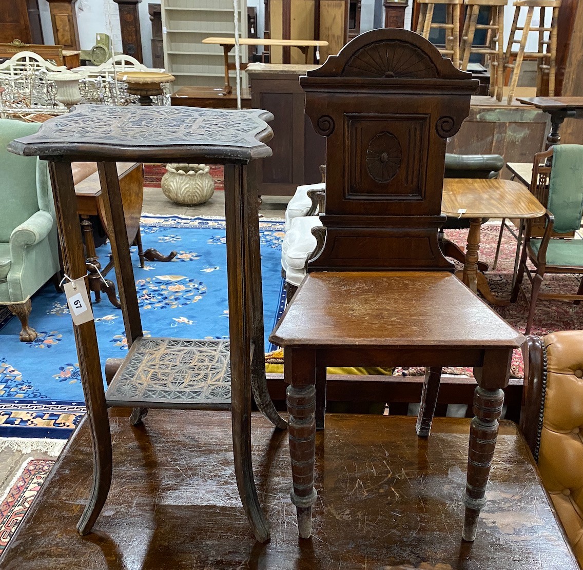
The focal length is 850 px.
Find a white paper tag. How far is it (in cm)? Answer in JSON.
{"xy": [78, 301], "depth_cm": 141.7}
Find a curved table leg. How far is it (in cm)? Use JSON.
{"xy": [242, 348], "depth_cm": 142.4}
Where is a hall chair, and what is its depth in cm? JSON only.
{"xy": [389, 252], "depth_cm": 168.2}
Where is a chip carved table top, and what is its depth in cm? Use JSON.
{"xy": [151, 135], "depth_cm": 131.1}
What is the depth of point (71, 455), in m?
1.674
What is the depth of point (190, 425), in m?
1.765
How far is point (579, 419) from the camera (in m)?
1.564
